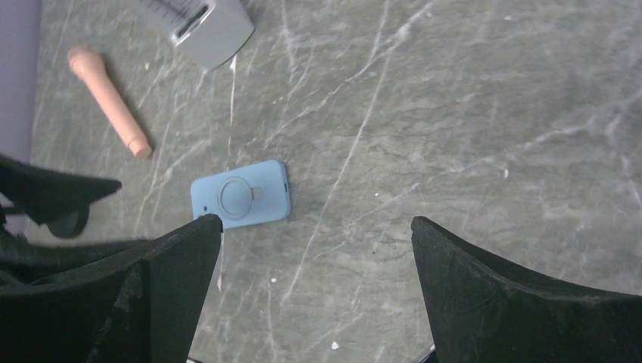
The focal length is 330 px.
- width across the light-blue case @ (244, 194) (centimeters): 7.4
